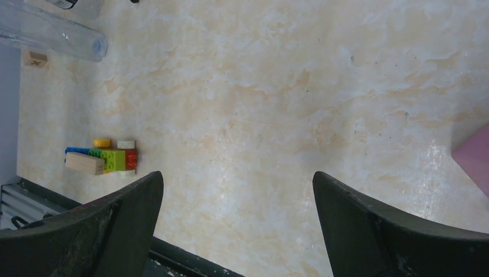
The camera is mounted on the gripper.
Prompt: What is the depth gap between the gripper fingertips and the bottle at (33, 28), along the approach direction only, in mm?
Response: 274 millimetres

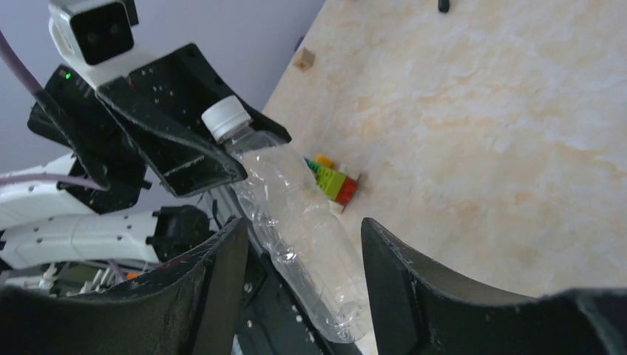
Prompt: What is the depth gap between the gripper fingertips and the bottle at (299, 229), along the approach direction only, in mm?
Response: 36 millimetres

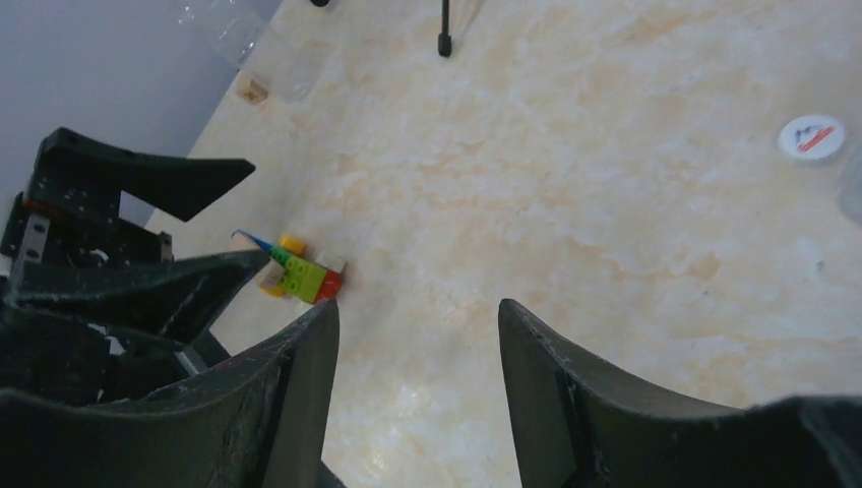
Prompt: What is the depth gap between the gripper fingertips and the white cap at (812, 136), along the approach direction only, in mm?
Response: 147 millimetres

